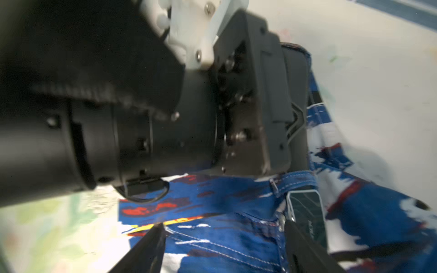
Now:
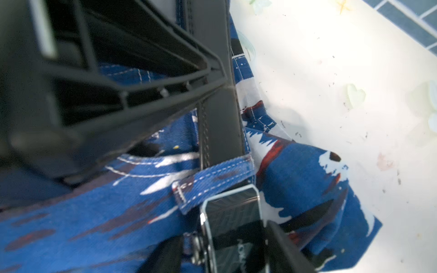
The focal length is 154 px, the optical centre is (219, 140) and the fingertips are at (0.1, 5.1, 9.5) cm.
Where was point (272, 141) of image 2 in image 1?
[350, 179]
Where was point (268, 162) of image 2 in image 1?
[346, 196]
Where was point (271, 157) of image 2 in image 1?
[349, 192]
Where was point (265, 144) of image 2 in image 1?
[343, 180]
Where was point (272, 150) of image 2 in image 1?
[350, 187]
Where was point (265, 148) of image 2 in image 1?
[342, 184]
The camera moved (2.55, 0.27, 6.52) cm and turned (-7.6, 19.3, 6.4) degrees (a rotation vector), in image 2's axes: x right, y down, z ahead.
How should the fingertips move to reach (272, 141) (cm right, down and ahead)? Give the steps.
Match in image 1: (350, 179)
Lens distortion: small
Without the rotation = (350, 179) rotated by (7.6, -19.3, -6.4) degrees = (279, 143)
Shift in x = 279 - 272 = 7 px, too small to triangulate
Estimated depth ≈ 13.7 cm
Right of the camera = (x - centre x) · depth / focal length = (272 - 219) · 13.7 / 154 = 4.7 cm
Down from the camera = (y - centre y) · depth / focal length = (141 - 140) · 13.7 / 154 = 0.1 cm
From the fingertips = (right, down, depth) - fingertips = (4.7, 0.1, 13.7) - (0.1, 5.1, 9.5) = (4.6, -5.0, 4.2) cm
Between the fingers? no
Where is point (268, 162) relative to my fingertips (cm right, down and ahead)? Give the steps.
Match in image 1: (346, 196)
Lens distortion: small
Without the rotation = (346, 196) rotated by (7.6, -19.3, -6.4) degrees = (277, 157)
Shift in x = 277 - 268 = 9 px, too small to triangulate
Estimated depth ≈ 12.9 cm
Right of the camera = (x - centre x) · depth / focal length = (268 - 219) · 12.9 / 154 = 4.1 cm
Down from the camera = (y - centre y) · depth / focal length = (162 - 140) · 12.9 / 154 = 1.8 cm
From the fingertips = (right, down, depth) - fingertips = (4.1, 1.8, 12.9) - (0.1, 5.1, 9.5) = (4.0, -3.3, 3.4) cm
Between the fingers? no
